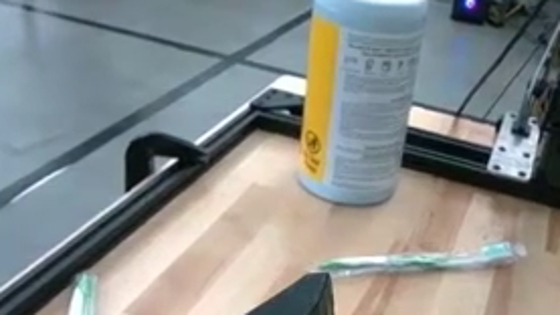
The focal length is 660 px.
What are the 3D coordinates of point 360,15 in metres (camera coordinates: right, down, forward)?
(0.073, -0.126, 0.583)

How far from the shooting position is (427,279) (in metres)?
0.571

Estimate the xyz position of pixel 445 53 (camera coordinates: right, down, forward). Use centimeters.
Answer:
(97.5, -61.4, 377.7)

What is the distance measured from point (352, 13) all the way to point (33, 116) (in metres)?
2.370

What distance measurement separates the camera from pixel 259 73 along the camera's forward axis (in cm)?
327.4

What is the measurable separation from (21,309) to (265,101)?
0.415m

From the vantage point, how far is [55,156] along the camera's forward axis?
8.117ft

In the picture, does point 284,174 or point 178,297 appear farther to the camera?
point 284,174

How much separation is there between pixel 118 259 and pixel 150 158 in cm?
15.1

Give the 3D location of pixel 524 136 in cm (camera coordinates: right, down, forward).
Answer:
(30.8, -2.8, 79.1)

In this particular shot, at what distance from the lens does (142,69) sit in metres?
3.209

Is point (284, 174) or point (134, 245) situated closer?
point (134, 245)

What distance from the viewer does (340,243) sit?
614 mm

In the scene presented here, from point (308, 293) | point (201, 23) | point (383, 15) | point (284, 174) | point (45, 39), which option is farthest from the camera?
point (201, 23)

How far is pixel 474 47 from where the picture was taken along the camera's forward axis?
153.42 inches

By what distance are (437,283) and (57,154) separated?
2126mm

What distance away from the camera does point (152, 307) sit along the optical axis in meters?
0.527

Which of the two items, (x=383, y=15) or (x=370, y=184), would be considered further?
(x=370, y=184)

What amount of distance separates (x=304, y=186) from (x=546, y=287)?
0.270 metres

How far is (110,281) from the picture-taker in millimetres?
555

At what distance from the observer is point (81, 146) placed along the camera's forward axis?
2559 mm

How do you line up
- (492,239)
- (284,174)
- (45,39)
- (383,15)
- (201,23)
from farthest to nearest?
(201,23) → (45,39) → (284,174) → (492,239) → (383,15)

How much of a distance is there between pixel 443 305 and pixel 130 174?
351mm
